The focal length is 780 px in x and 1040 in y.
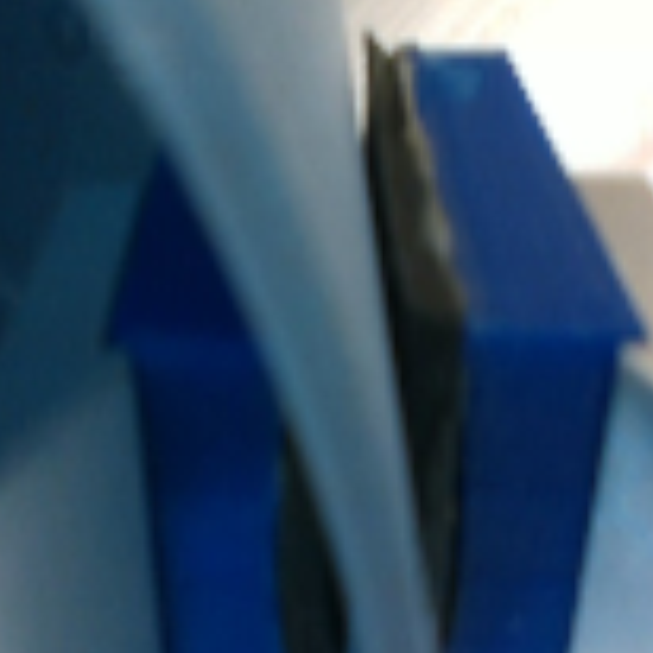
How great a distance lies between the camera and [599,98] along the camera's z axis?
15.3 centimetres

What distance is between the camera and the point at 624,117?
155mm

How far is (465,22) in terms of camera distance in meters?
0.15

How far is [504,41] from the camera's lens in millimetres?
150

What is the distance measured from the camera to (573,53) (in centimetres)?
15.1

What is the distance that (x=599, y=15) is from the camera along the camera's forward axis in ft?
0.49

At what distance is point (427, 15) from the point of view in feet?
0.49

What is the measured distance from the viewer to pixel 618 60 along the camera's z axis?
0.495 ft
